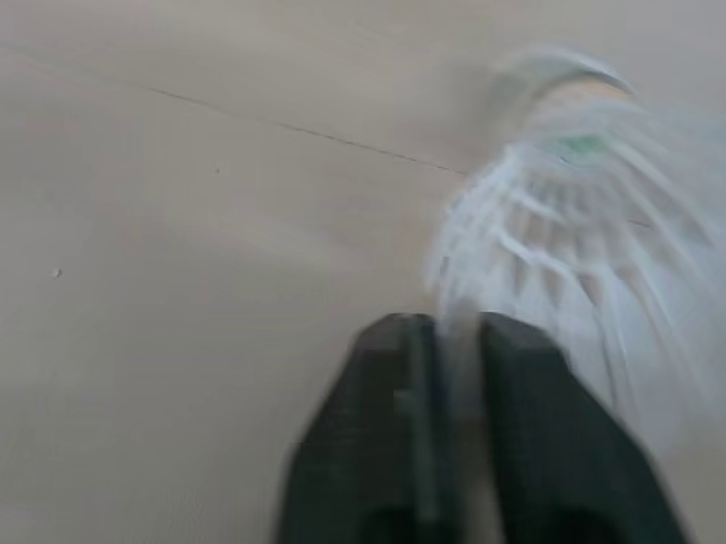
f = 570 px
[request] How far off is the shuttlecock at pixel (568, 209) from whoever took this picture, in centimetres?
[reply] 11.1
[request] How far off is the surface at (580, 315) from whoever took this picture, in centimetres?
[reply] 10.4
[request] How far off is the surface at (540, 196) from whoever took this picture, in centimetres?
[reply] 11.1
[request] How far off is the surface at (381, 290) from whoever took this picture, in centimetres?
[reply] 10.6
[request] How far off is the surface at (707, 327) from whoever took this picture, in centimetres?
[reply] 10.5
[request] How far off is the surface at (215, 108) from whoever took this picture, in centimetres?
[reply] 12.9
[request] How far does the surface at (549, 229) lie from the point of view of this shot, in centimetres?
[reply] 11.0
